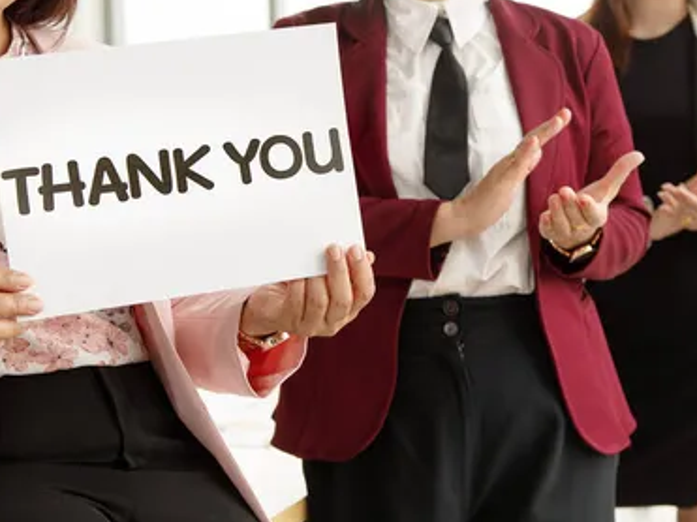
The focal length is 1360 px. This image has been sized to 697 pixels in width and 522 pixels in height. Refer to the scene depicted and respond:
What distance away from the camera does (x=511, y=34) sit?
1911 mm

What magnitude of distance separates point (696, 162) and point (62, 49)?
158 centimetres

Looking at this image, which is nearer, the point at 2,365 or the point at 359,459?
the point at 2,365

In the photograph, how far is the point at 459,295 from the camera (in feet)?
6.01

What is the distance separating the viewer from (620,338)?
2.81 m

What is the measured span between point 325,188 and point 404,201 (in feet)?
1.70

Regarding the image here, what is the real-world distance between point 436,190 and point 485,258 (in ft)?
0.37

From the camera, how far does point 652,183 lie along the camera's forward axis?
2717 millimetres

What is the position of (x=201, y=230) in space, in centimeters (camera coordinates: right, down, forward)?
(-13, -3, 124)

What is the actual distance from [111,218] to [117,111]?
0.32ft

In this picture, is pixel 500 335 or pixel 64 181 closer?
pixel 64 181

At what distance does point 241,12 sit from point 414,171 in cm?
627

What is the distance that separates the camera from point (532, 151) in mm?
1660

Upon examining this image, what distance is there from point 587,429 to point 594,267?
0.72ft

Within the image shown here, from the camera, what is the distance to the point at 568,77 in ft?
6.32

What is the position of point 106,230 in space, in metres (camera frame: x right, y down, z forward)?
(-0.22, -0.03, 1.21)

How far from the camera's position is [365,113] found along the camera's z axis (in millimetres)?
1864

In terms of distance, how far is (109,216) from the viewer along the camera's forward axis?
1.21 m

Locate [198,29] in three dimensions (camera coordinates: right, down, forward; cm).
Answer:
(-88, -136, 797)

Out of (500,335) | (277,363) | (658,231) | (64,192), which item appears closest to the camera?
(64,192)

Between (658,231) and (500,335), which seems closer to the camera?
(500,335)

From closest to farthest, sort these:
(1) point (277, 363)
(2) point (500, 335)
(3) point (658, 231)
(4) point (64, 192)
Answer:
(4) point (64, 192) < (1) point (277, 363) < (2) point (500, 335) < (3) point (658, 231)

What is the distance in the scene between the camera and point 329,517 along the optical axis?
1.92 meters
